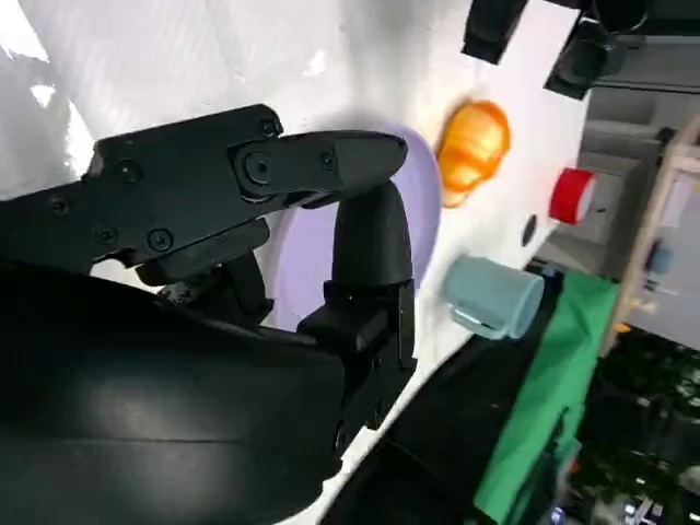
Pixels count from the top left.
Question: The plate — depth?
Answer: 31 centimeters

Question: Is there a mug in this image? Return a boolean.
Answer: true

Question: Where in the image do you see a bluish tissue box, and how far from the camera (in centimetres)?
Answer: not in view

